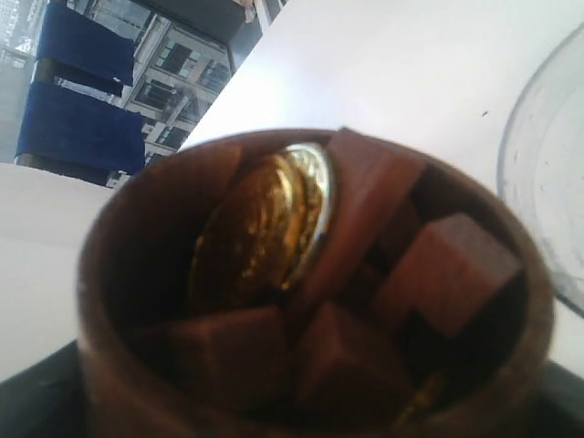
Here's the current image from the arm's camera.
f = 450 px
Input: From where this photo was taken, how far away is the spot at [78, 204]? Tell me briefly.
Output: 62 cm from the camera.
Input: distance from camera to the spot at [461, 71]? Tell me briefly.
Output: About 32 cm.
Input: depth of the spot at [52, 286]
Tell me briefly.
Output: About 55 cm from the camera.
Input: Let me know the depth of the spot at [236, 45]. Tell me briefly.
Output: About 175 cm from the camera.
